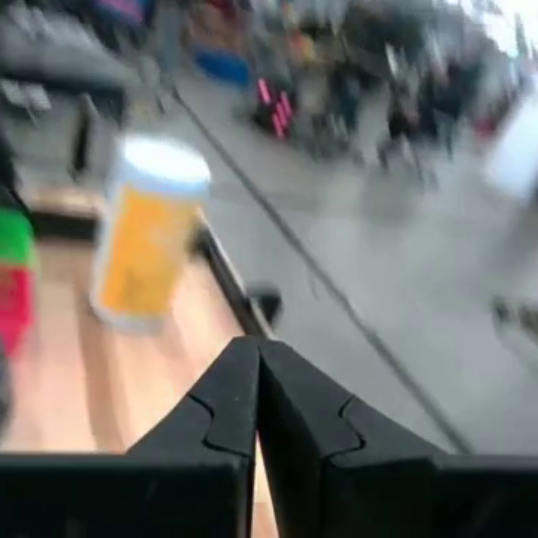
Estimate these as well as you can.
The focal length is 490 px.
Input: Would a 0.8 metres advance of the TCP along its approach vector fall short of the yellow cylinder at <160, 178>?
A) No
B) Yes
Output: A
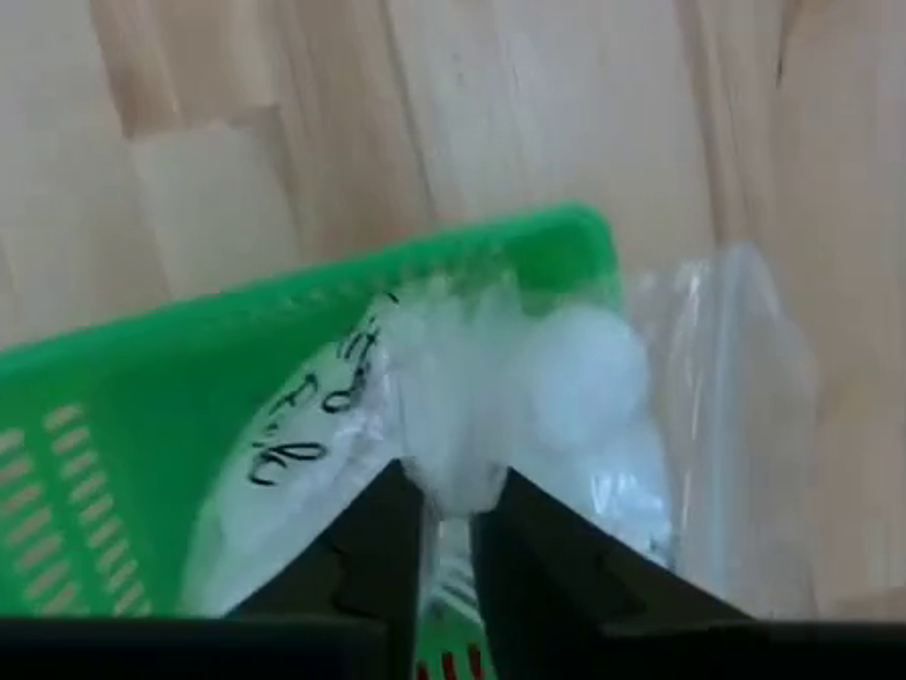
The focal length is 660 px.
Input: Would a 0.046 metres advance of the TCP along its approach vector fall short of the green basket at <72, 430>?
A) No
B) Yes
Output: B
